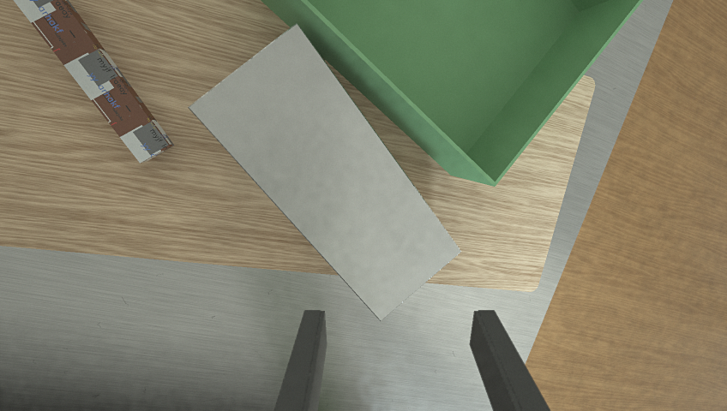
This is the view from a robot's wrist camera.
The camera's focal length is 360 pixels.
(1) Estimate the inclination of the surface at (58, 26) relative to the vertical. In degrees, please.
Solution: 90
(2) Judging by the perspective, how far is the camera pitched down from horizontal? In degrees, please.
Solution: 71
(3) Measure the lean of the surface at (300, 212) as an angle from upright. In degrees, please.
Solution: 90
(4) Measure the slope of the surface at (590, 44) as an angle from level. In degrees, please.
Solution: 90
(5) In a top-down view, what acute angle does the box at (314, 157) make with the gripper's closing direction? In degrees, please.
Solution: 53
